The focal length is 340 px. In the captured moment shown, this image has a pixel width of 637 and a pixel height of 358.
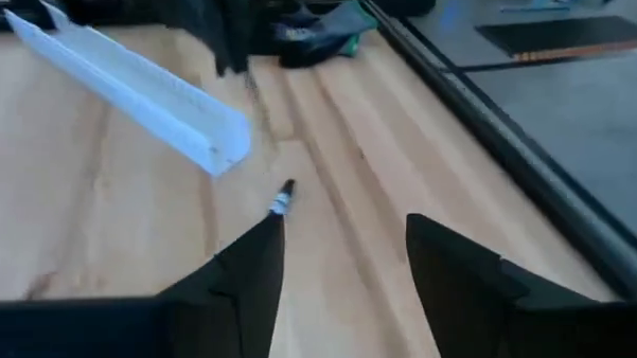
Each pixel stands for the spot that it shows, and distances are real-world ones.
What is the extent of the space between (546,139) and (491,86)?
0.46m

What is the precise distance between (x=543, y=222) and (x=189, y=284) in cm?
35.7

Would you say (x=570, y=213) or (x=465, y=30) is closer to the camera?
(x=570, y=213)

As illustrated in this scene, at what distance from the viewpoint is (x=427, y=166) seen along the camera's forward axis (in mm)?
369

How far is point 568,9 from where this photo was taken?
2.74m

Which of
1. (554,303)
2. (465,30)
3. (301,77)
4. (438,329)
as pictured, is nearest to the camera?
(554,303)

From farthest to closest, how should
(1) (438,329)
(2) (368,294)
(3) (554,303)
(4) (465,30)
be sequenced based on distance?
(4) (465,30) → (2) (368,294) → (1) (438,329) → (3) (554,303)

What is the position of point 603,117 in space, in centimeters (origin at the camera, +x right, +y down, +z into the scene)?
(149.5, -32.4, 177.2)

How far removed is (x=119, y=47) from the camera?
0.43 metres

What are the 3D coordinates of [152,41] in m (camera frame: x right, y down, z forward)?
(-0.251, -0.207, 0.514)

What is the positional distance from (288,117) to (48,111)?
0.28 m

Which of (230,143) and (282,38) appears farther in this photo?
(282,38)

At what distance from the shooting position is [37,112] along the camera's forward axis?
389 mm

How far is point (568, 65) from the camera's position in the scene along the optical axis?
2129 millimetres

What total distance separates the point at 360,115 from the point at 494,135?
0.15 m

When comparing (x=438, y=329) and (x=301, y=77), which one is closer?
(x=438, y=329)

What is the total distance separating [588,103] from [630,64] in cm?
69.0

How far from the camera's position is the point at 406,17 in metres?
2.49

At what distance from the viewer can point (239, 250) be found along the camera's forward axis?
78 millimetres

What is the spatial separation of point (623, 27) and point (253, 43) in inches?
129.79

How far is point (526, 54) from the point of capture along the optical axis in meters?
2.18

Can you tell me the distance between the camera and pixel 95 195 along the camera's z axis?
12.46 inches

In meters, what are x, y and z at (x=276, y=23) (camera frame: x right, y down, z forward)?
(-0.066, -0.242, 0.533)
